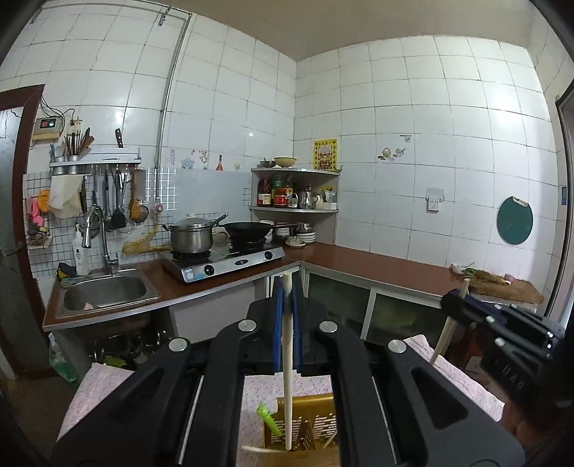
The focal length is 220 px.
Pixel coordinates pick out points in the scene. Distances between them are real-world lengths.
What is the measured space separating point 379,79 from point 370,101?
0.251 m

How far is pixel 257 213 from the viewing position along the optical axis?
1.917 metres

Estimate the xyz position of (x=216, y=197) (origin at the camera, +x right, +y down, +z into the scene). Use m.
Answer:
(-0.529, -0.245, 1.608)

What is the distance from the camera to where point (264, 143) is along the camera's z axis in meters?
1.893

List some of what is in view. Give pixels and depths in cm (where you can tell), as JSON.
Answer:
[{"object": "pink flowered cloth", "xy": [104, 388]}, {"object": "corner shelf", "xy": [294, 190], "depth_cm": 201.3}, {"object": "sink", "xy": [104, 291], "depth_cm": 76.5}, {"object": "yellow slotted utensil holder", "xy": [309, 428]}, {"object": "pot", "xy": [190, 237], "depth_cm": 107.6}, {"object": "green utensil", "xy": [267, 420]}]

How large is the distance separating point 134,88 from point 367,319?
81.79 inches

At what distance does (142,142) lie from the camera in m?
1.096

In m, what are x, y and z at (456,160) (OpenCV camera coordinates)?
(1.246, -0.508, 1.221)

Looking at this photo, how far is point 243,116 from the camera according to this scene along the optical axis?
1.665 meters

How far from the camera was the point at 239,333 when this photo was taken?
0.073 m

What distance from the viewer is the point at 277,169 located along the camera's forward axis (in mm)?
1736

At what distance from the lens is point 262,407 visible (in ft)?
0.835

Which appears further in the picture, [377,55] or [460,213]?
[377,55]

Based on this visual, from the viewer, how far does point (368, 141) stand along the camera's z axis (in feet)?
5.502

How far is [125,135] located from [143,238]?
0.662 m

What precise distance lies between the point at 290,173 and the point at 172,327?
1466mm

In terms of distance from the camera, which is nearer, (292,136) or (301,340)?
(301,340)

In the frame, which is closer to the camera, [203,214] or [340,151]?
[203,214]
